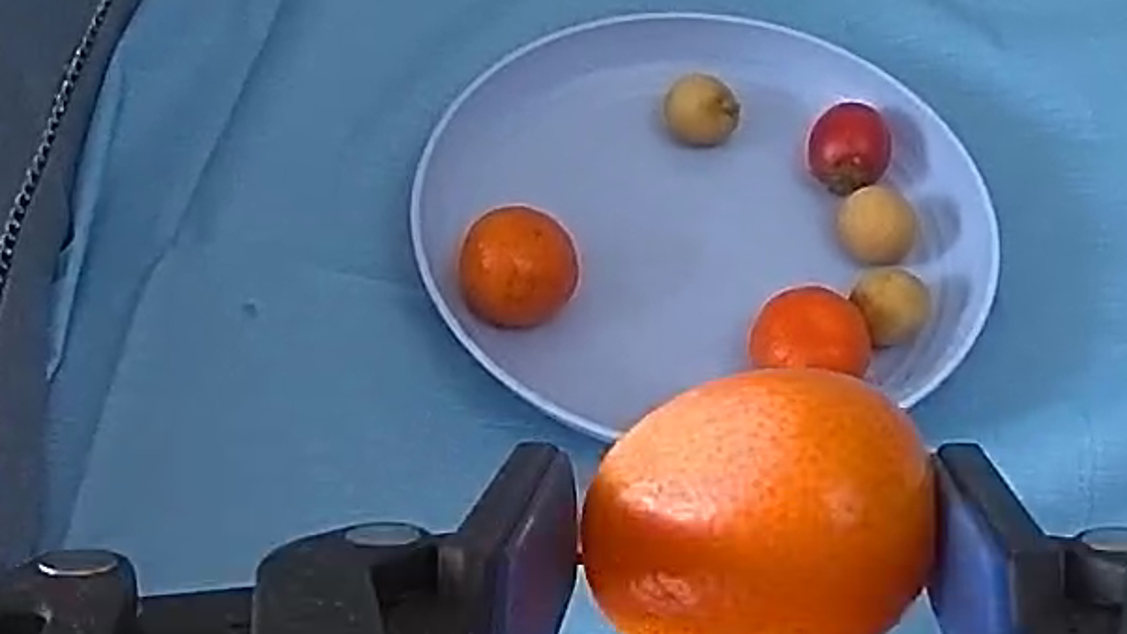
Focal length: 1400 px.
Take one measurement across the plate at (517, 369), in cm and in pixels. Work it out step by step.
Physical size ≈ 20.2 cm
Edge pixels: (412, 248), (987, 187)
Size in pixels = √((987 - 412)² + (248 - 187)²) = 578 px
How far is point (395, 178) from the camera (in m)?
0.49
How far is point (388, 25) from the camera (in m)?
0.55
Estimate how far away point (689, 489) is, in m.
0.13
